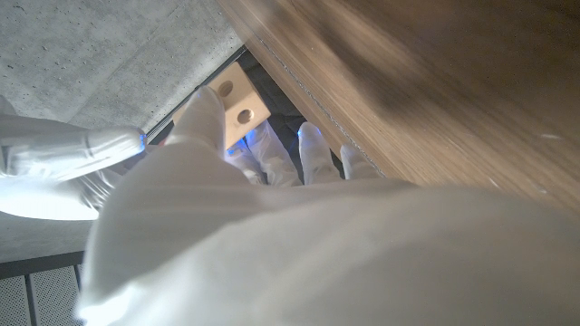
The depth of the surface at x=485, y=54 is 8.4 centimeters.
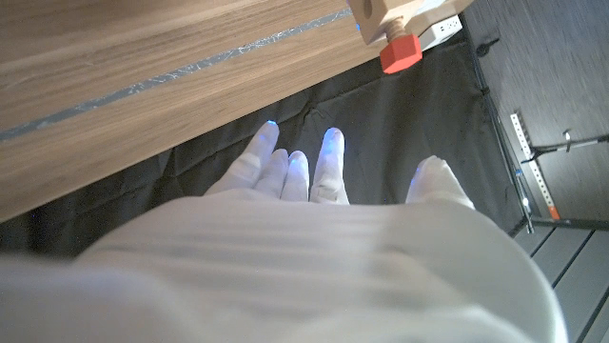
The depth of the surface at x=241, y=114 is 54.7 centimeters.
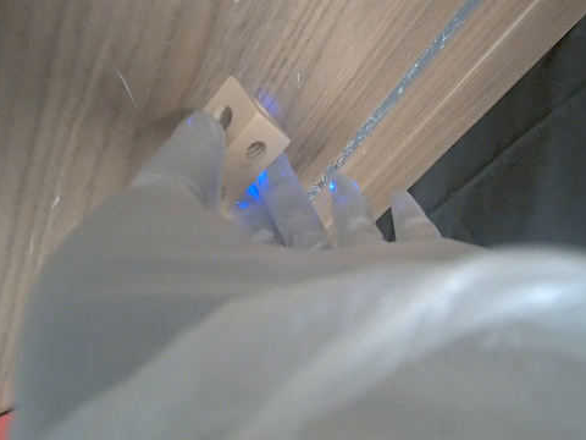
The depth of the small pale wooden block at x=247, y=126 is 11.6 centimeters.
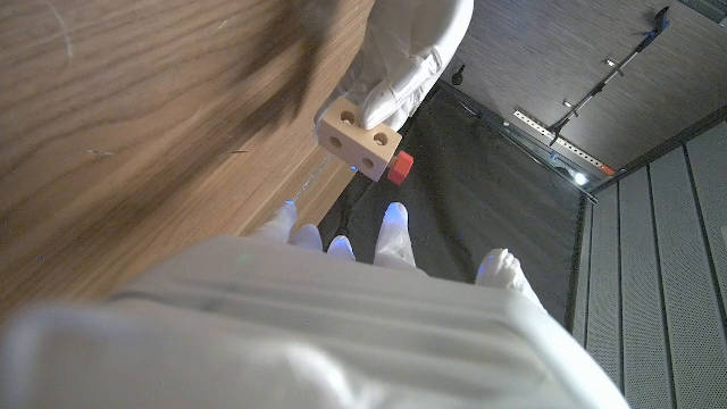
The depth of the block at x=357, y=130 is 22.2 centimeters.
